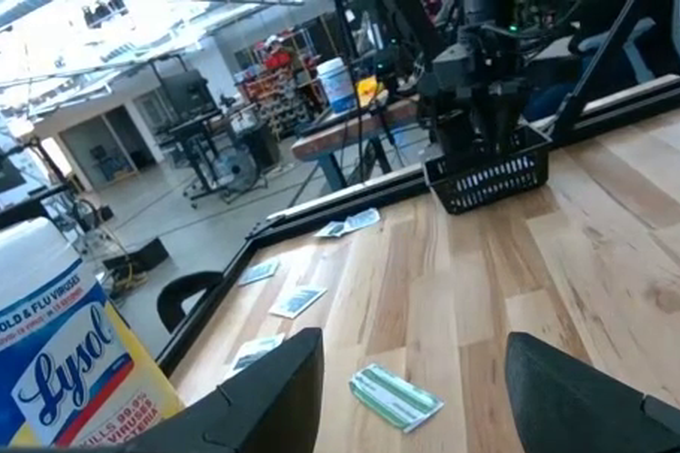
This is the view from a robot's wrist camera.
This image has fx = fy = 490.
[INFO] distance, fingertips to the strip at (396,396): 266 mm
